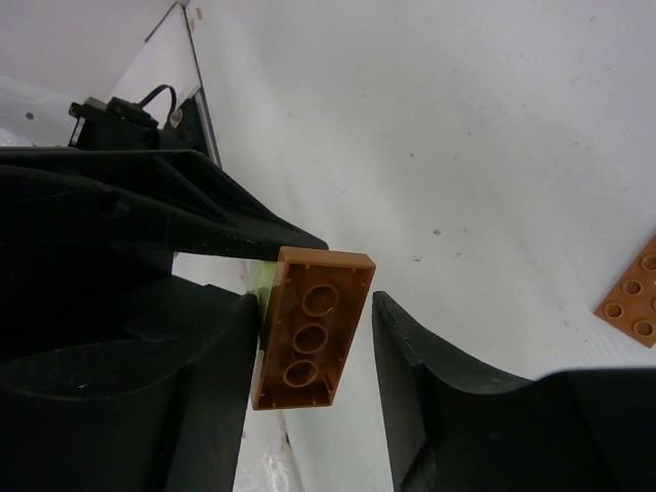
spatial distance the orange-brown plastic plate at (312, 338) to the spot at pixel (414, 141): 0.24 m
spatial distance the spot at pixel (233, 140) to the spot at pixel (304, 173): 0.14 m
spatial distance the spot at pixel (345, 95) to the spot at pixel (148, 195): 0.27 m
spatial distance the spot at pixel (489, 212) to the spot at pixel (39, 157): 0.26 m
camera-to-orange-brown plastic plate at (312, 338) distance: 0.14 m
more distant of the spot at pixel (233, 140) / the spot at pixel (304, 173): the spot at pixel (233, 140)
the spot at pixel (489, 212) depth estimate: 0.29 m
